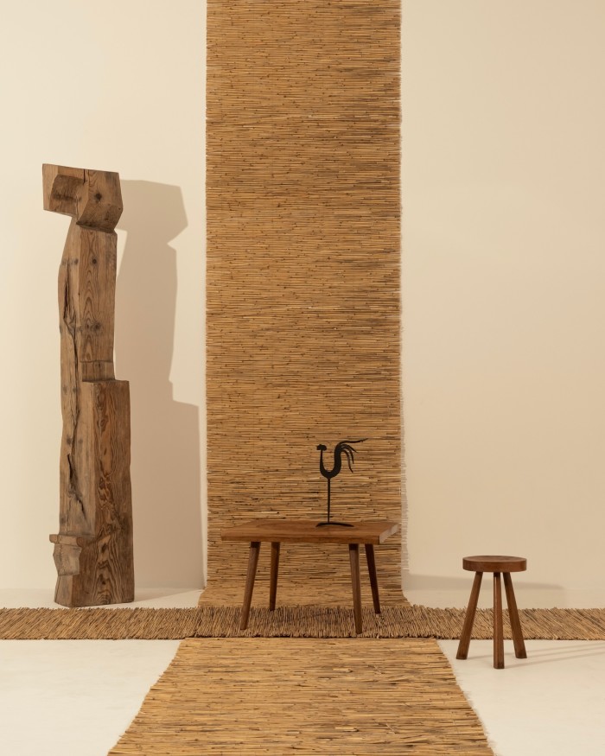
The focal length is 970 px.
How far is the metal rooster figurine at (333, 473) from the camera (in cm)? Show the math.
Edges: (343, 440), (343, 527)
Actual span ≈ 36.3 cm
Span in the image = 527 - 440 = 87 px
Distance = focal length * actual span / span in the image = 970 * 36.3 / 87 = 404.7 cm
